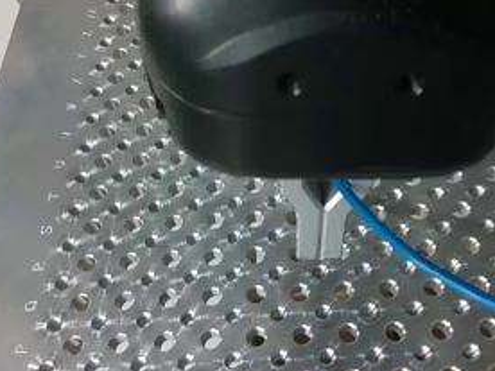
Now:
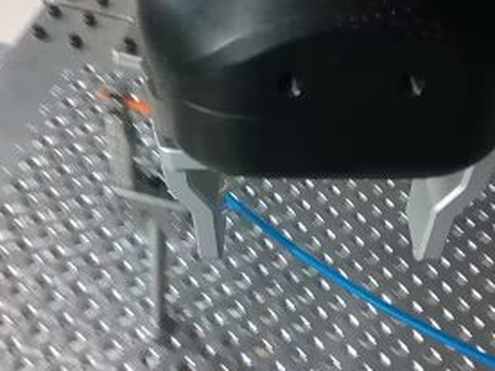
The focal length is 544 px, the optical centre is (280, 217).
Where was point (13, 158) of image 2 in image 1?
[78, 66]
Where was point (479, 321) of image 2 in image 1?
out of view
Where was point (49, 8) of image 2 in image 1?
out of view
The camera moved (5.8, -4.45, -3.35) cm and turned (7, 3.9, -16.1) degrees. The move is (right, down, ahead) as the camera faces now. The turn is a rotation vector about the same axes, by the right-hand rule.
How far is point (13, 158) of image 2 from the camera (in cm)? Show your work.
Same point in image 1: (78, 66)
Lens distortion: small
With the camera's turn undone = (78, 66) rotated by (-7, -3.9, 16.1) degrees = (83, 78)
Disparity in y = 78 - 158 = -80 px
Pixels from centre = 78 - 217 = -139 px
Depth = (focal length · move down - pixels from centre · move ahead) / disparity = (544 · (-4.45) - (-139) · (-3.35)) / (-80) = (-2420.8 - 465.65) / (-80) = -2886.45 / (-80) = 36.1 cm
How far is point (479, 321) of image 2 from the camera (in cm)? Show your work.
Same point in image 1: out of view, so can't triangulate
Estimated depth ≈ 34.9 cm
